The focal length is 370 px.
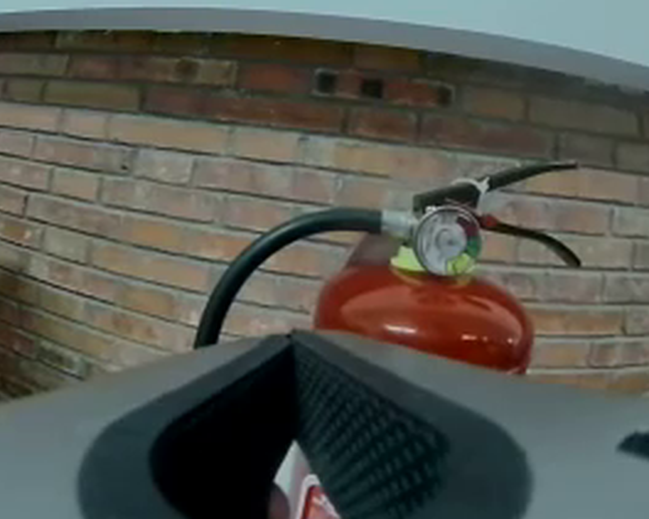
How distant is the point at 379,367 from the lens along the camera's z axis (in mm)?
98

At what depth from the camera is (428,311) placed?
19.3cm

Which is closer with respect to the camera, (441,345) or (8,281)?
(441,345)

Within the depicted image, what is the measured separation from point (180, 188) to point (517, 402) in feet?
2.000

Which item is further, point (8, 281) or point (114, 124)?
point (8, 281)

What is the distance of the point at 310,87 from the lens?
0.559m

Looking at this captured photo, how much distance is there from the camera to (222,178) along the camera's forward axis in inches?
23.29

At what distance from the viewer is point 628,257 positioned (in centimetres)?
59.9

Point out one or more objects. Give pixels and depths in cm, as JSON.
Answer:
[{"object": "extinguisher", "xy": [419, 311], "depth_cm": 19.3}, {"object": "brick wall", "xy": [121, 183], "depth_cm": 59.9}]

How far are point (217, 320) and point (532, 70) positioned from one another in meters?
0.637

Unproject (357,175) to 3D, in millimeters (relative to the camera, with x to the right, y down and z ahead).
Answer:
(54, -131, 585)

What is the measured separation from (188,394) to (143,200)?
0.607m

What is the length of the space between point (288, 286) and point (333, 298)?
40.9cm

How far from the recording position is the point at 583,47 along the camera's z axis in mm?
401

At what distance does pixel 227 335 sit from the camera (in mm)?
637

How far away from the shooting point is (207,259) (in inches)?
24.26

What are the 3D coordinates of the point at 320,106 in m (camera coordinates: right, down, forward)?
(-0.003, -0.244, 0.565)

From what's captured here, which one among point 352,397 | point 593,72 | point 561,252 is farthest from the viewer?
point 593,72
